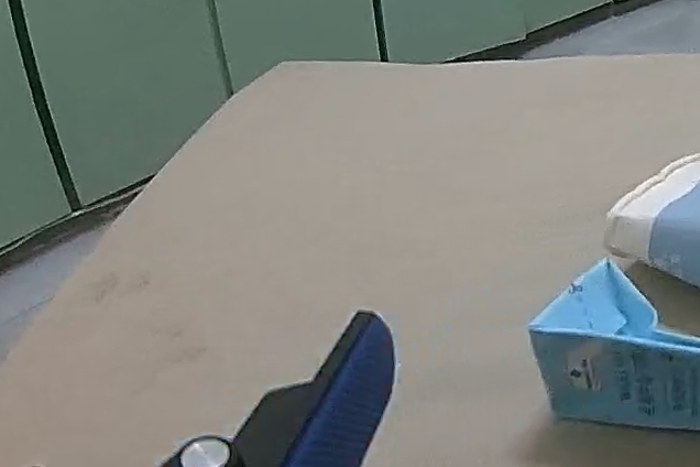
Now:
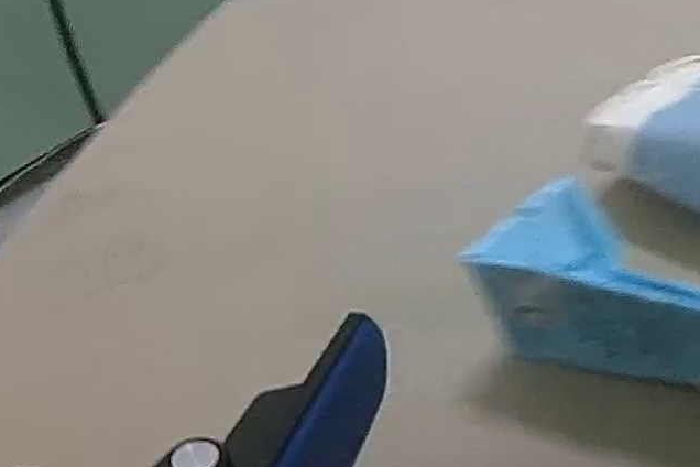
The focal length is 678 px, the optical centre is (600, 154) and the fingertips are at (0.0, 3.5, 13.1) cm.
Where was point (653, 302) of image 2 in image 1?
[690, 355]
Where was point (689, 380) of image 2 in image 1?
out of view
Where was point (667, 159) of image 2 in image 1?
[680, 244]
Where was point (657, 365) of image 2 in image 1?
[687, 416]
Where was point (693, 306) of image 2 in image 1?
out of view
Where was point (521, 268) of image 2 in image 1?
[577, 333]
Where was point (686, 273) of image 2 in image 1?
out of view
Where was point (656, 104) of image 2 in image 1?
[668, 197]
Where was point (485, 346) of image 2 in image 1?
[534, 410]
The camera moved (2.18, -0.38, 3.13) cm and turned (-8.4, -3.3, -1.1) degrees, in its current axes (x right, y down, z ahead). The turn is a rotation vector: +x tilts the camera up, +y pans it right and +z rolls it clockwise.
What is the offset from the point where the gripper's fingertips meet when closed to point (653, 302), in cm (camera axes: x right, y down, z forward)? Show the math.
In image 1: (690, 355)
Lens distortion: small
Corrected for the turn = (690, 355) rotated by (8.4, 3.3, 1.1) degrees = (724, 254)
Shift in x = 724 - 653 = 71 px
Pixels from centre = 724 - 600 = 124 px
Depth = (focal length * move right - pixels from centre * move ahead) / shift = (678 * 2.18 - 124 * 3.13) / 71 = (1478.04 - 388.12) / 71 = 1089.92 / 71 = 15.4 cm
Right of the camera = (x - centre x) * depth / focal length = (653 - 600) * 15.4 / 678 = 1.2 cm
Down from the camera = (y - centre y) * depth / focal length = (302 - 154) * 15.4 / 678 = 3.4 cm
Offset = (right, down, depth) - fingertips = (1.2, 3.4, 15.4) - (0.0, 3.5, 13.1) = (1.2, -0.1, 2.3) cm
If I closed now, would that point be between the fingertips? no
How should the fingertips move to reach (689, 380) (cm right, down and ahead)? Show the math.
In image 1: out of view, so can't triangulate
Estimated depth ≈ 16.9 cm
Right of the camera ≈ 2.3 cm
Down from the camera ≈ 5.9 cm
Offset = (right, down, depth) - fingertips = (2.3, 5.9, 16.9) - (0.0, 3.5, 13.1) = (2.3, 2.4, 3.8) cm
If I closed now, would that point be between the fingertips? no
